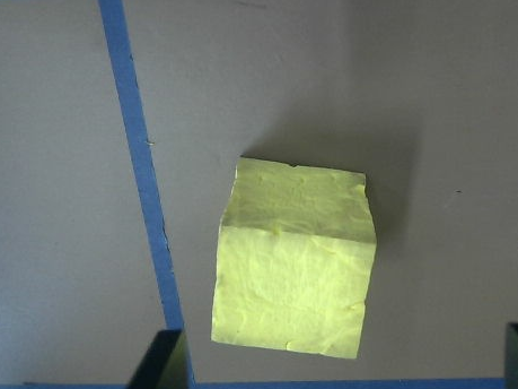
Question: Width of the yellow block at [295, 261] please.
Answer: approximately 6.0 centimetres

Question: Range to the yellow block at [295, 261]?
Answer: approximately 20.1 centimetres

